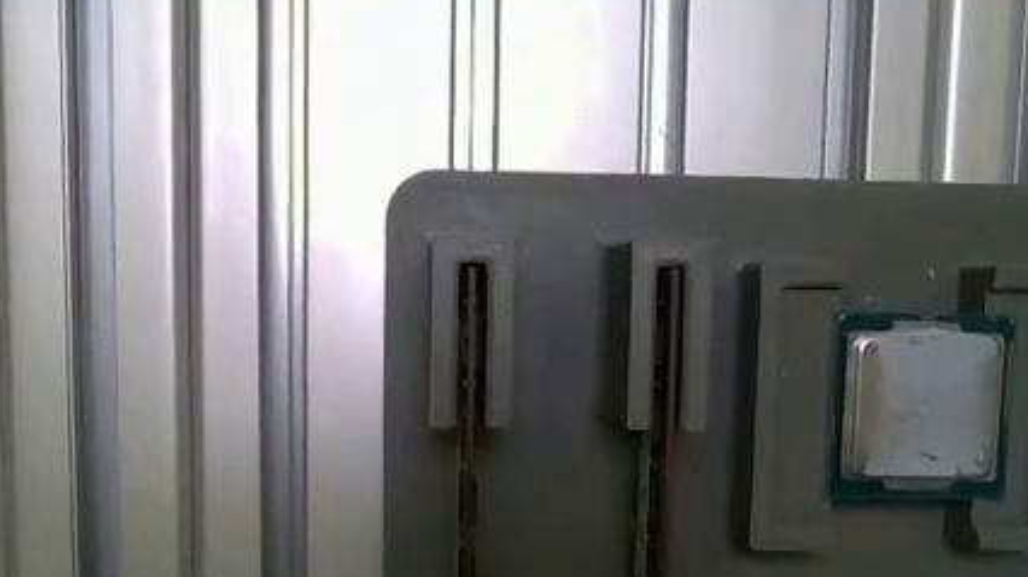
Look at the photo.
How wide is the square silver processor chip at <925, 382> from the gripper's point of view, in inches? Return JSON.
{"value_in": 1.2}
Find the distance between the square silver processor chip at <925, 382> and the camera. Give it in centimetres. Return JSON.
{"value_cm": 18.5}
